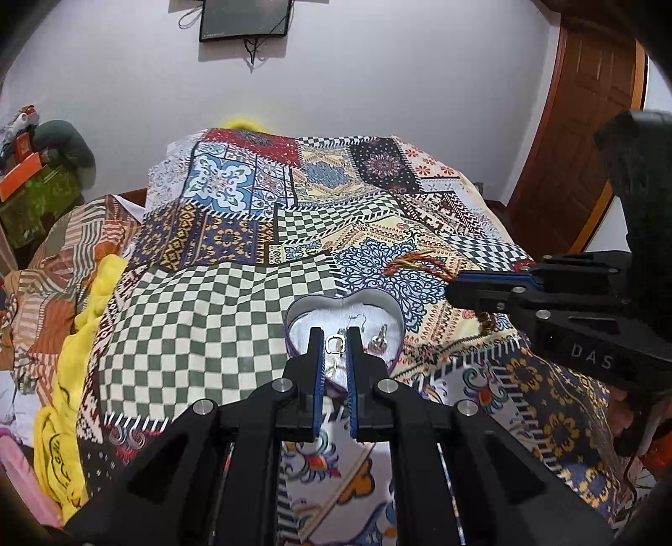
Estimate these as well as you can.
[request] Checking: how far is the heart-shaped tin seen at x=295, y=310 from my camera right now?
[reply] 21.2 cm or so.
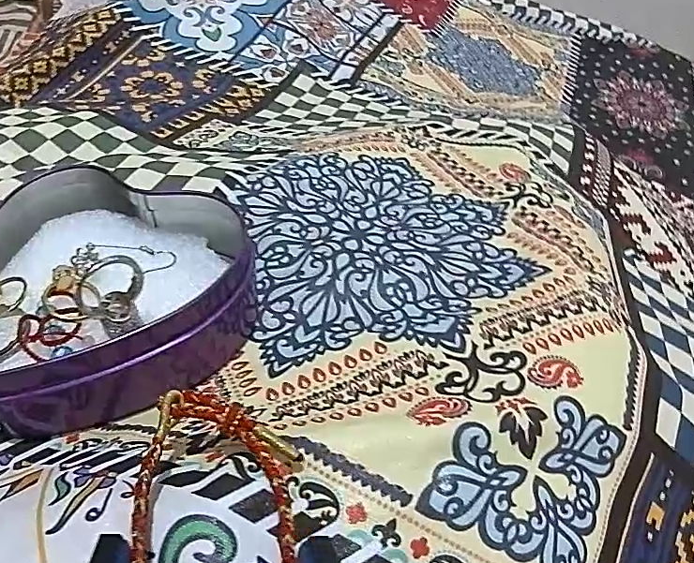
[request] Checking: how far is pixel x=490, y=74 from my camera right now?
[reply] 52.3 cm or so.
